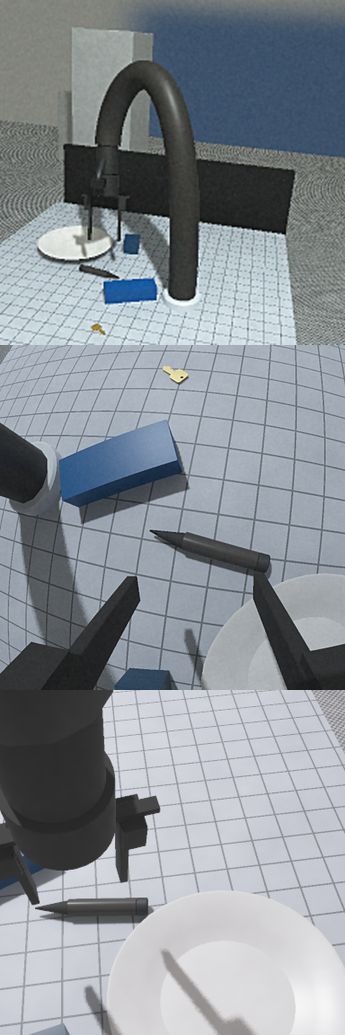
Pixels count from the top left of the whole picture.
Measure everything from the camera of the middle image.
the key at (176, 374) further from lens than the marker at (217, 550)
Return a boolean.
True
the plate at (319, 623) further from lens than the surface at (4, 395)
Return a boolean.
False
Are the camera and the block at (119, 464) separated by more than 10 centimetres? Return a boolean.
True
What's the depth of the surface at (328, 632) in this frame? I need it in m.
0.189 metres
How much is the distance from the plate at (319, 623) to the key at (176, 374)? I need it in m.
0.323 metres
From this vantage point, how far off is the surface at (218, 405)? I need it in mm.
255 millimetres
